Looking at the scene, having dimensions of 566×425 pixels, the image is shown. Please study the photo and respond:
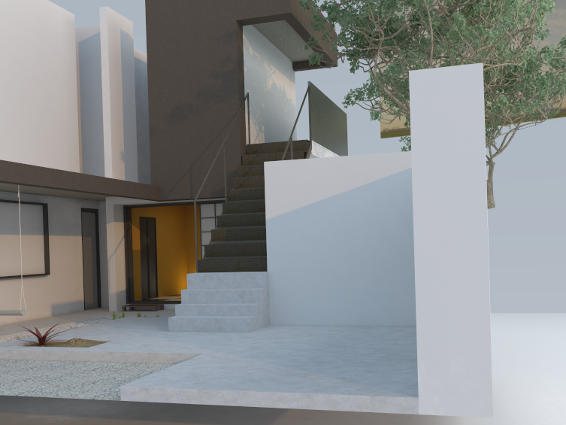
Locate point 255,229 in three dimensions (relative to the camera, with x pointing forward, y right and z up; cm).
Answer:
(990, -40, -26)

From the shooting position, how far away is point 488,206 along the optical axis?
54.5ft

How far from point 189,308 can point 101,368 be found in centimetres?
229

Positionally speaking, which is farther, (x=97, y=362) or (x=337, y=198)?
(x=337, y=198)

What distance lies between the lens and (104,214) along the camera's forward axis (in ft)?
44.7

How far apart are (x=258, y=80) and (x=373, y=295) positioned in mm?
5635

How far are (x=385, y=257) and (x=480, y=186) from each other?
4247 millimetres

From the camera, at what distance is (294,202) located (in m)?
9.02

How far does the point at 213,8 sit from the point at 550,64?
8611 millimetres

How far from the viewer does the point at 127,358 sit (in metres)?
6.99

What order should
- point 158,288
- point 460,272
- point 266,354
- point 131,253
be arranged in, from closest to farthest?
point 460,272
point 266,354
point 131,253
point 158,288

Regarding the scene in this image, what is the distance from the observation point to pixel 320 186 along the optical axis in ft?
29.3

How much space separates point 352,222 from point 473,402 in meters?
4.54

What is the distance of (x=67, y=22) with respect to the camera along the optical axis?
12973mm

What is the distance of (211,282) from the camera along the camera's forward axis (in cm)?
916

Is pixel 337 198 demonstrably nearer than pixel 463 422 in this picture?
No

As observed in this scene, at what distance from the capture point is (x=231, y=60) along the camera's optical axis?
460 inches

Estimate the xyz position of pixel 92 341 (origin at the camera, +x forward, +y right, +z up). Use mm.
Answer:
(7845, -2275, -1537)

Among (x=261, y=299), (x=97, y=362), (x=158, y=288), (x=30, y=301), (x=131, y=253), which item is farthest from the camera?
(x=158, y=288)

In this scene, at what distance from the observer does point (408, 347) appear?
675 centimetres

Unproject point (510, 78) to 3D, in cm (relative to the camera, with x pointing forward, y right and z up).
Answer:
(1600, 538, 316)

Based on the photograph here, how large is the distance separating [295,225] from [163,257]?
20.3 ft

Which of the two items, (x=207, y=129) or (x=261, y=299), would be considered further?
(x=207, y=129)
